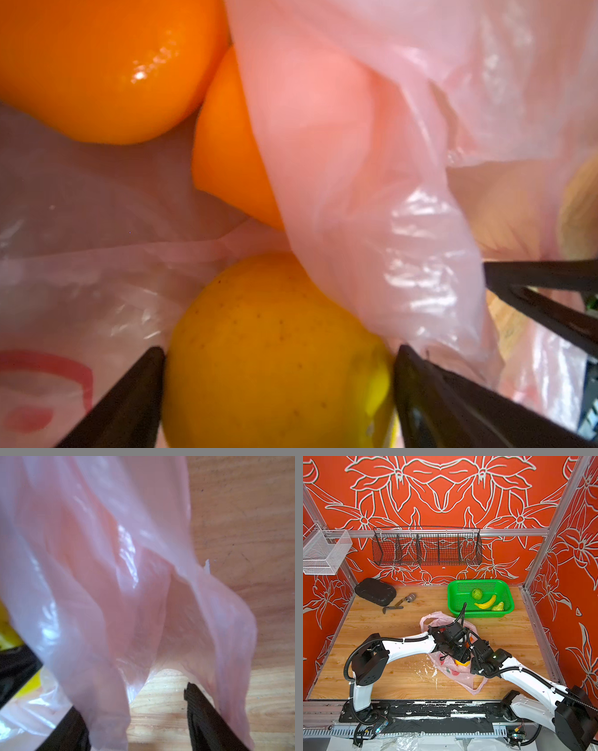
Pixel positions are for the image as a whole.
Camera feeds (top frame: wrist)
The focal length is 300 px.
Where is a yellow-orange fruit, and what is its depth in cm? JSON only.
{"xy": [274, 378], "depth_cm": 7.4}
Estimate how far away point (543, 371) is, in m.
0.217
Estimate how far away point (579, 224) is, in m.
0.225
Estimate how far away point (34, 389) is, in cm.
11.1
